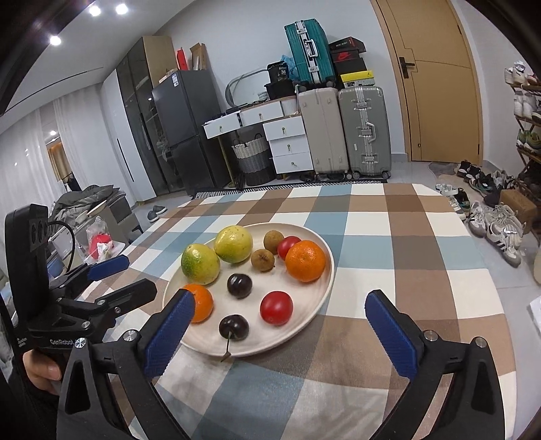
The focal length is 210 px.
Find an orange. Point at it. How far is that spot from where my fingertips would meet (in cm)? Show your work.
Where the fingertips would meet: at (282, 292), depth: about 12.9 cm
Orange: at (305, 259), depth: about 19.9 cm
Forward = object depth - fingertip depth = 19.9 - 12.9 = 7.0 cm
Right of the fingertips: about 2.2 cm
Down from the fingertips: about -1.3 cm
Straight-line distance = sqrt(forward^2 + right^2 + down^2) = sqrt(7.0^2 + 2.2^2 + (-1.3)^2) = 7.5 cm
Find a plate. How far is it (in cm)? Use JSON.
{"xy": [203, 338], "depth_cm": 17.7}
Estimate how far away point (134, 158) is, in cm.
233.5
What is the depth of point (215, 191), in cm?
208.4
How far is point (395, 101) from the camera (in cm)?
137.5
